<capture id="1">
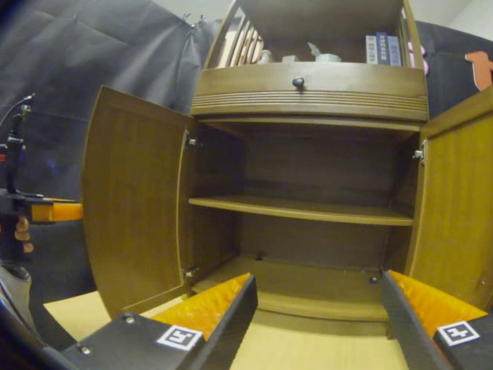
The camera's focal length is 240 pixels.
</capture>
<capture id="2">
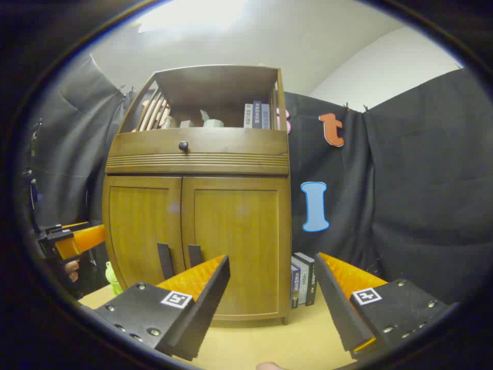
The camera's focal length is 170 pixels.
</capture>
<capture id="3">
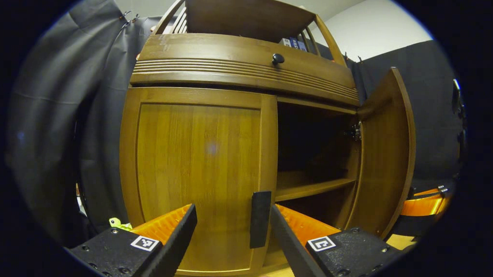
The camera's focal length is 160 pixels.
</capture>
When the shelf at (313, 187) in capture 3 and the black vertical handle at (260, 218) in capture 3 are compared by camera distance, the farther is the shelf.
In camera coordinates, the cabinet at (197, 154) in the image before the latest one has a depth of 417 millimetres.
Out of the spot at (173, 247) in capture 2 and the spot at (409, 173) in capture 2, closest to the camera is the spot at (173, 247) in capture 2.
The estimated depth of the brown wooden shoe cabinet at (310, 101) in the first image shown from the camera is 463 millimetres.
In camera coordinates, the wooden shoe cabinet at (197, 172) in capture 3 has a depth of 225 millimetres.
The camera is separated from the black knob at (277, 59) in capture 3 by 264 millimetres.
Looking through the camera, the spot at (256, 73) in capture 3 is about 266 millimetres away.
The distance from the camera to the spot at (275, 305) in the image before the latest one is 365 millimetres.
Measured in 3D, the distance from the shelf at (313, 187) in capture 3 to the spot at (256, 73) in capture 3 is 310 millimetres.
